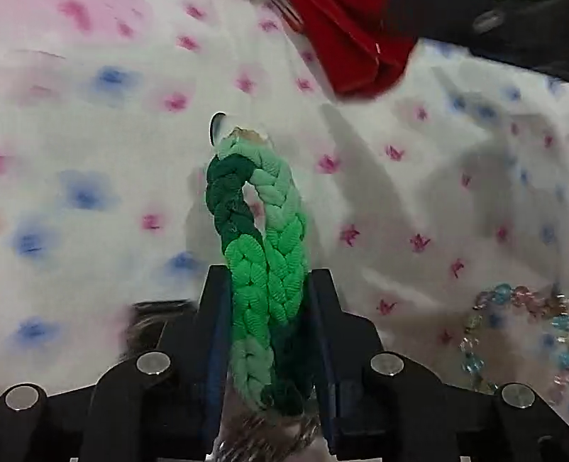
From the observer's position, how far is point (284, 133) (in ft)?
0.529

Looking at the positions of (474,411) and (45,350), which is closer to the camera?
(474,411)

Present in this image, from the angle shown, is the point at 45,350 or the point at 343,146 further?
the point at 343,146

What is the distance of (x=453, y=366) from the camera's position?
0.156 meters

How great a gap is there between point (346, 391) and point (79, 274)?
92 millimetres

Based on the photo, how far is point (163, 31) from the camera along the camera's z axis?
155 millimetres

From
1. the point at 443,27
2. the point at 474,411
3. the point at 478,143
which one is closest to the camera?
the point at 474,411

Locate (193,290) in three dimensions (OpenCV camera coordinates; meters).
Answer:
(-0.030, 0.020, 0.144)

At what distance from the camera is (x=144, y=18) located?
153mm

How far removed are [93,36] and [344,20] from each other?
0.102 metres

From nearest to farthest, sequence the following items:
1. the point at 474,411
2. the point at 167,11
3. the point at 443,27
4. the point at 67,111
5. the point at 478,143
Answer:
the point at 474,411 → the point at 443,27 → the point at 67,111 → the point at 167,11 → the point at 478,143

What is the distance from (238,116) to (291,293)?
0.075 m

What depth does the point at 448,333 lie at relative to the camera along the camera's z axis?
158 millimetres

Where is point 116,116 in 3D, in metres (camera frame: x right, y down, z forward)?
(-0.059, -0.039, 0.141)

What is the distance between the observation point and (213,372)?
0.086 meters

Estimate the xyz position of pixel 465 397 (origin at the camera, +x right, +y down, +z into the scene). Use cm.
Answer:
(3.6, 3.4, 7.8)

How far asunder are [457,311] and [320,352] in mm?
91

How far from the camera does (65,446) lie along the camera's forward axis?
0.227ft

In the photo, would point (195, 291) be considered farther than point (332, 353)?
Yes

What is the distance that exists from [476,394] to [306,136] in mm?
113

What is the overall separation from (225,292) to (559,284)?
0.152m

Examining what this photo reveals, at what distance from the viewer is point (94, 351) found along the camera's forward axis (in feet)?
0.408

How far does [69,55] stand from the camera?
0.136m
